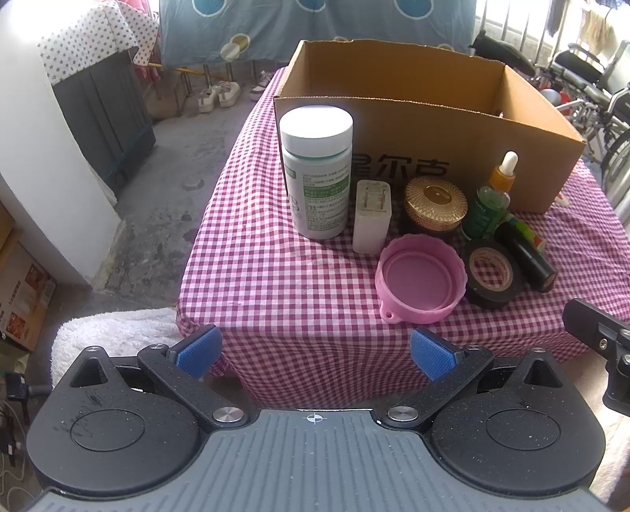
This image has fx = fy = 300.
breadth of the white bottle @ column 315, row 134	5 centimetres
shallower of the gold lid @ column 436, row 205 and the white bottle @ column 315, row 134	the white bottle
